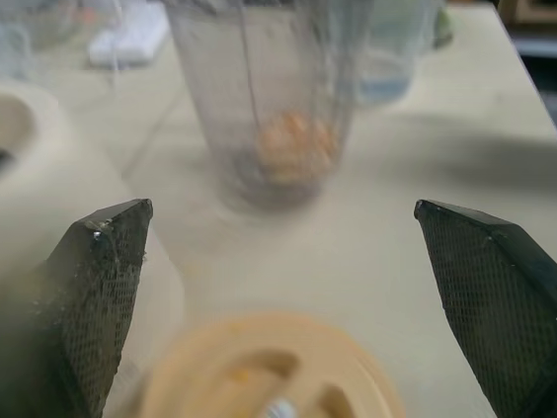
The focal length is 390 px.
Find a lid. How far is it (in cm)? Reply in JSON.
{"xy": [266, 364], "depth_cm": 19.3}
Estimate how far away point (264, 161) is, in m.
0.257
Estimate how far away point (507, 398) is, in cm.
6.5
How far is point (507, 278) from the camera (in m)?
0.065
